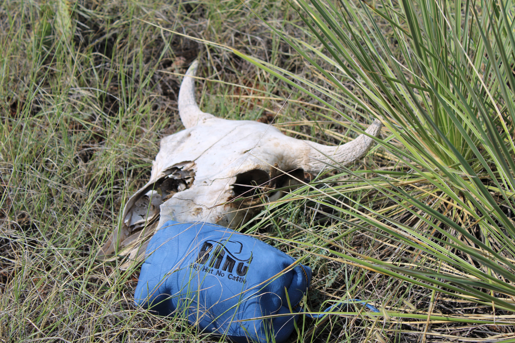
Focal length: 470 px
distance camera the black printed logo
Measure in mm. -> 655
Next: overall length of the bleached animal skull at (220, 171). Measure in mm. -> 499
Let me know the depth of the bleached animal skull at (220, 171). Measure in mm. -> 733
The skull horn at (340, 152) is how far from the bleached animal skull at (220, 171) in mm? -> 198
